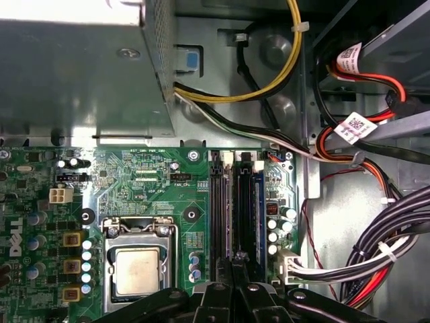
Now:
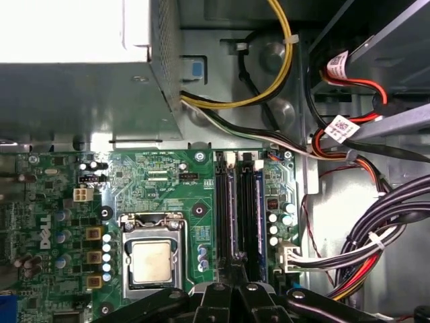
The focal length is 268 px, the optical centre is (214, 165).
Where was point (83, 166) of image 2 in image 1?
[62, 163]
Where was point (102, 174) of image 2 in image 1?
[83, 173]
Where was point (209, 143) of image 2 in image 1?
[203, 141]
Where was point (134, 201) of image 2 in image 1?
[119, 203]
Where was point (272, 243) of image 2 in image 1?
[271, 252]
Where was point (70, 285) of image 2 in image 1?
[43, 298]
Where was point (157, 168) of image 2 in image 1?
[146, 167]
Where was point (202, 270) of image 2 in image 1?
[194, 280]
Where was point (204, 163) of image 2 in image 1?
[198, 163]
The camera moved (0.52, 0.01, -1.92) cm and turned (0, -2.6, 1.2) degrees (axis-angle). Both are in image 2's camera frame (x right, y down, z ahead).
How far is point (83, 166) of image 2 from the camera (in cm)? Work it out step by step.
Same point in image 1: (62, 163)
Lens distortion: small
Without the rotation = (62, 163) rotated by (0, 2.6, -1.2) degrees = (78, 166)
Shift in x = 78 - 83 = -5 px, too small to triangulate
Depth ≈ 20.8 cm
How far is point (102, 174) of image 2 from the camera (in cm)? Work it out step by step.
Same point in image 1: (83, 173)
Lens distortion: small
Without the rotation = (83, 173) rotated by (0, 2.6, -1.2) degrees = (98, 175)
Shift in x = 98 - 102 = -4 px, too small to triangulate
Depth ≈ 21.3 cm
